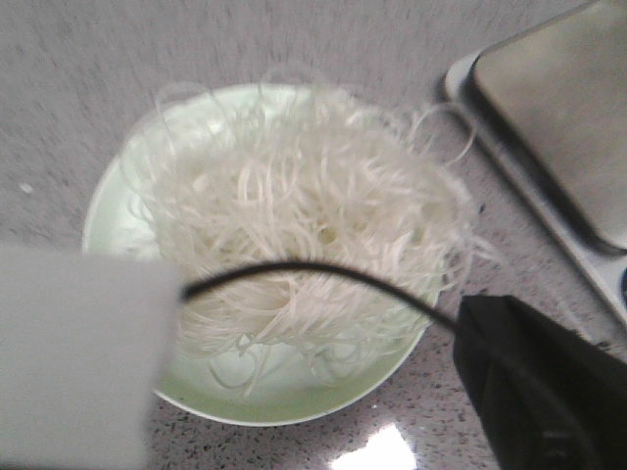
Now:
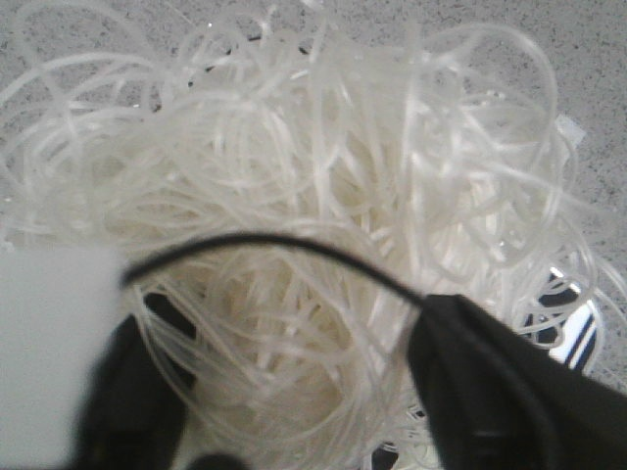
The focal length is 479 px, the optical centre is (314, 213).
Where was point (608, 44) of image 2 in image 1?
out of view
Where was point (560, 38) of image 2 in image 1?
out of view
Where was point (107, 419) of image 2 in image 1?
on the gripper
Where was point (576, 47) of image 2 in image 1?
out of view
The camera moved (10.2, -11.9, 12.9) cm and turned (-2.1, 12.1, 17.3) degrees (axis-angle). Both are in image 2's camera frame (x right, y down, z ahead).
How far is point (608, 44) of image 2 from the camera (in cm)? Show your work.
Same point in image 1: out of view, so can't triangulate
Estimated depth ≈ 30.0 cm
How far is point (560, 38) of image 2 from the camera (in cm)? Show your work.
Same point in image 1: out of view, so can't triangulate
Estimated depth ≈ 29.4 cm
